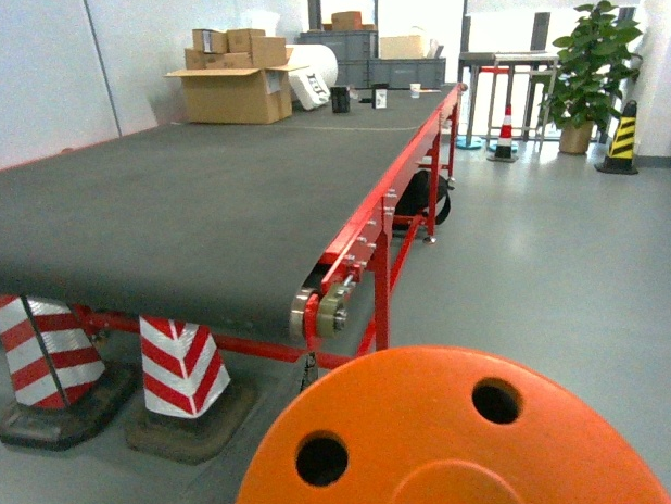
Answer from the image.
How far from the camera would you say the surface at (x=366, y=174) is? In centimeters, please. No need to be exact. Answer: Around 125 cm.
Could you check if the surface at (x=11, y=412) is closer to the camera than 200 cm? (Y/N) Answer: Y
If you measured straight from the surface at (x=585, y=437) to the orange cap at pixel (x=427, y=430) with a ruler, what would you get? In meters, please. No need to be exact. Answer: Estimated: 0.03 m.
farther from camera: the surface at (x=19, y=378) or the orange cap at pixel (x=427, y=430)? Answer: The surface at (x=19, y=378) is further.
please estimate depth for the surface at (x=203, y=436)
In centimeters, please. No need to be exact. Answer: The surface at (x=203, y=436) sits about 135 cm away.
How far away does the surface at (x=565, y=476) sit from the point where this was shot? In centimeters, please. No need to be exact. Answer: Its depth is about 7 cm.
